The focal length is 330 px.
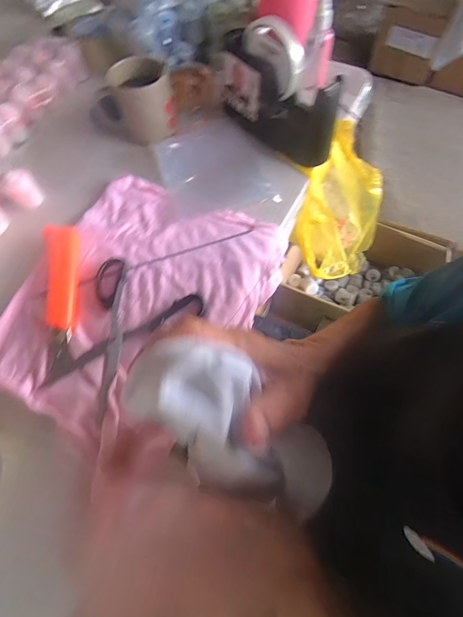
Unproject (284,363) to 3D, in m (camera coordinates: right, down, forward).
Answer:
(0.035, 0.036, 0.219)

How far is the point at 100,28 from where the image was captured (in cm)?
56.6

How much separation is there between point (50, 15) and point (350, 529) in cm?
97.5

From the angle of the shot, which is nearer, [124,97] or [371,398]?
[371,398]

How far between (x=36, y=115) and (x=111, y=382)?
45.4 centimetres

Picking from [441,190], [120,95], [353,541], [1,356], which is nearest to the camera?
[353,541]

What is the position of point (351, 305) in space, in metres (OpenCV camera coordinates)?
(0.315, -0.010, 0.845)

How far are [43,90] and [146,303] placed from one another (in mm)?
405

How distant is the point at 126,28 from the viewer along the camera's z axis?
458 mm

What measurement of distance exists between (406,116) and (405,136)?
0.140 m

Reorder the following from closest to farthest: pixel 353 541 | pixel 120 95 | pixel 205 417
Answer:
1. pixel 205 417
2. pixel 353 541
3. pixel 120 95

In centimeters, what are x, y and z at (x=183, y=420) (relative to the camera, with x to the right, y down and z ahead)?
(-2.1, 5.0, 15.3)

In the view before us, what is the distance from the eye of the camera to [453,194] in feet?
4.230

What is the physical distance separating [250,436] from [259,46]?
42.8 cm

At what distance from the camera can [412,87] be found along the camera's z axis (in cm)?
149.7

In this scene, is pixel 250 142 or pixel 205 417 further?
pixel 250 142

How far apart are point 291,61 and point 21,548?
54.4cm

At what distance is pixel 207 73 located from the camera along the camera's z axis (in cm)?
49.4

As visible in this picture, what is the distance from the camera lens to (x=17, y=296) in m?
0.364

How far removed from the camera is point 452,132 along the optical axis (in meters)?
1.398

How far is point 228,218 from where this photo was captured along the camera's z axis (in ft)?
1.318

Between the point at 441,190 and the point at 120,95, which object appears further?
the point at 441,190

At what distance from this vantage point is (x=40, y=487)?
0.969ft
